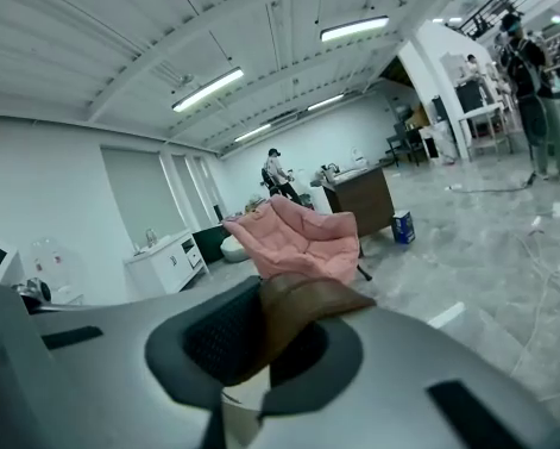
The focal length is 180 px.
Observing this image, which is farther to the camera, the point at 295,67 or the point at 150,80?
the point at 295,67

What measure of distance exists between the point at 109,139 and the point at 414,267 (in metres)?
3.941

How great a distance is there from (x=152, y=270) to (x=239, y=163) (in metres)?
3.966

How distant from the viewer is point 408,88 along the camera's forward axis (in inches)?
149.93

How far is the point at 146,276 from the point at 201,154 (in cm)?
378.3

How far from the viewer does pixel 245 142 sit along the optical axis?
4.722m

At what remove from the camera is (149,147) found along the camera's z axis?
269.1cm

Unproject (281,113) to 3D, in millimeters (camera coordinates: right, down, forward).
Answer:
(86, -3007, 4322)

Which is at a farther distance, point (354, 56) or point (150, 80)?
point (354, 56)

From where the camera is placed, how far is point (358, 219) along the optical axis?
1554 millimetres

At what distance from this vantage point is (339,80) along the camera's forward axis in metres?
3.797

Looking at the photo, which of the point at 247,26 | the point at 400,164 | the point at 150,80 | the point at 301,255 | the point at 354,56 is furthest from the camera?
the point at 400,164

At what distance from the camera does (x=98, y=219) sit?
1541 mm

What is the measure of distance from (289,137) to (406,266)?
441.3cm

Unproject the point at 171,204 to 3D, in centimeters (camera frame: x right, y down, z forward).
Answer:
(-217.5, -35.4, 321.3)

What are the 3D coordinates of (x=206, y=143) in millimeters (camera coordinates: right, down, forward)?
(-2096, -2278, 4480)

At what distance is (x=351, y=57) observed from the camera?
9.187 feet

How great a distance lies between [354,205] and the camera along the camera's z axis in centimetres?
151.9

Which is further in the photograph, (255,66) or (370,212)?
(255,66)

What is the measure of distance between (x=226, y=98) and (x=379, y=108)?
423.0cm

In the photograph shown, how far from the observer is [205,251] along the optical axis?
299.4 centimetres

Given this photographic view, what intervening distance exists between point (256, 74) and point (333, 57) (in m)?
1.535

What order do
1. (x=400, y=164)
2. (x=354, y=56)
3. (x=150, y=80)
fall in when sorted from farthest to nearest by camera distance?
(x=400, y=164), (x=354, y=56), (x=150, y=80)
